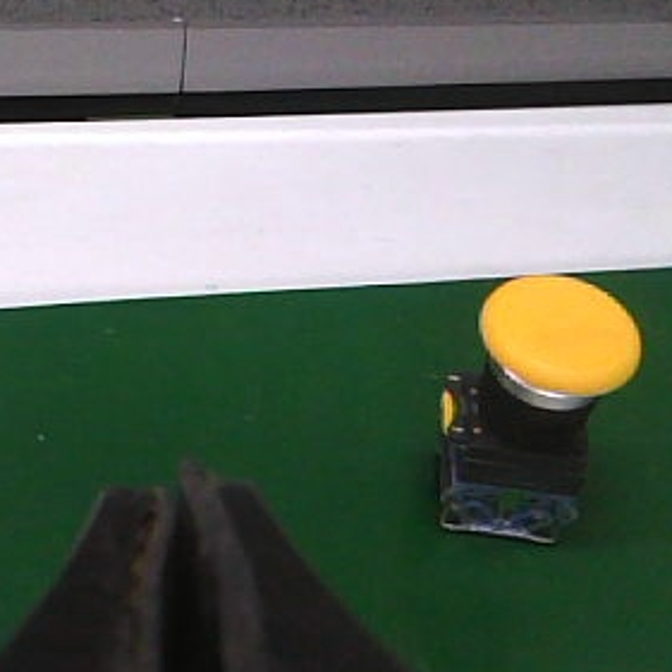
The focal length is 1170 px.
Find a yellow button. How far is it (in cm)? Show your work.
Position in the image: (553, 328)
Endpoints: (484, 336), (639, 336)
Size in pixels = 639 - 484 = 155 px
True size ≈ 3.7 cm
Distance = focal length · true size / size in pixels = 1170 · 3.7 / 155 = 27.9 cm
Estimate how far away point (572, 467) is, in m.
0.310
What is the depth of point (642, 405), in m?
0.368
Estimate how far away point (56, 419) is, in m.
0.356
